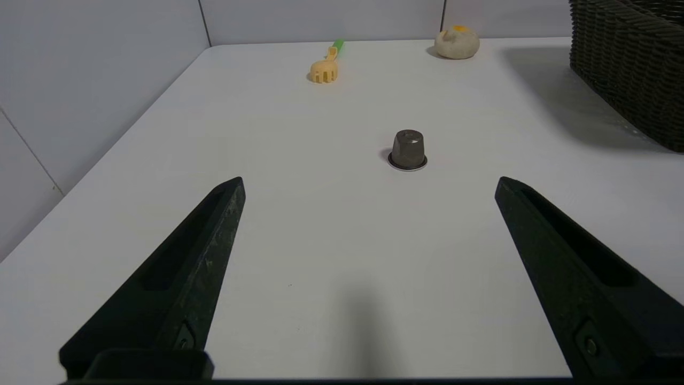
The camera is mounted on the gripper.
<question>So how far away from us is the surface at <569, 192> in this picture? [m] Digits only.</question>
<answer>0.283</answer>
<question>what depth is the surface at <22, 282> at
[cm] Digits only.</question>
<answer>23.3</answer>
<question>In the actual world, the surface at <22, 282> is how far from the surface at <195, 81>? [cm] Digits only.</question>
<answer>33.5</answer>
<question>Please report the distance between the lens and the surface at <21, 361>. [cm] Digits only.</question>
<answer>19.2</answer>
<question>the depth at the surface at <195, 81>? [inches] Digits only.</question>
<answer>19.2</answer>
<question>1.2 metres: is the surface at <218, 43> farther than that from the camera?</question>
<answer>No.</answer>
